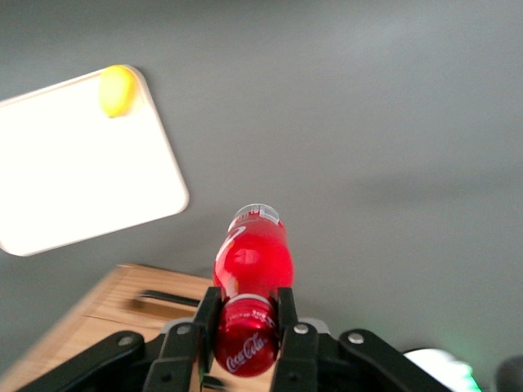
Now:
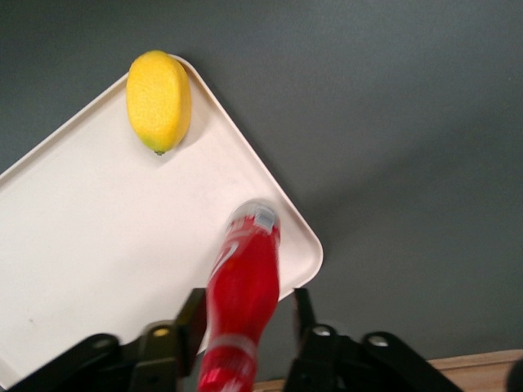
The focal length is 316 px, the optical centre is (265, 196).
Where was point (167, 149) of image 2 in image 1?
[115, 116]
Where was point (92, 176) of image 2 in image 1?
[74, 114]
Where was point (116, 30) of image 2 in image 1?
[109, 41]
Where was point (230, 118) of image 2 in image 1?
[158, 109]
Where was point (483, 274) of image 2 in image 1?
hidden
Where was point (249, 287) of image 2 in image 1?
moved
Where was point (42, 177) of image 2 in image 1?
[46, 104]
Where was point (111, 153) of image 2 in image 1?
[88, 105]
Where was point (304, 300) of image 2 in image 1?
on the gripper
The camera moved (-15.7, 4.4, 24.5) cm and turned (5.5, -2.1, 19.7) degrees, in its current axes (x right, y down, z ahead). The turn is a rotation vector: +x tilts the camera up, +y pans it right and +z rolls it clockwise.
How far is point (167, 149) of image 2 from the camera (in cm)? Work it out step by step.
Match in image 1: (115, 116)
Lens distortion: small
Corrected for the turn = (115, 116) rotated by (-5.5, 2.1, -19.7) degrees = (118, 199)
Shift in y = 199 − 149 = 50 px
Pixels from centre = 199 − 196 = 3 px
Depth = (focal length × move down − pixels from centre × move ahead) / shift = (316 × 4.4 − 3 × 24.5) / 50 = (1390.4 − 73.5) / 50 = 1316.9 / 50 = 26.3 cm
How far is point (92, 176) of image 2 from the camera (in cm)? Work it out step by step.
Match in image 1: (74, 114)
Lens distortion: small
Corrected for the turn = (74, 114) rotated by (-5.5, 2.1, -19.7) degrees = (80, 211)
Shift in y = 211 − 176 = 35 px
Pixels from centre = 211 − 196 = 15 px
Depth = (focal length × move down − pixels from centre × move ahead) / shift = (316 × 4.4 − 15 × 24.5) / 35 = (1390.4 − 367.5) / 35 = 1022.9 / 35 = 29.2 cm
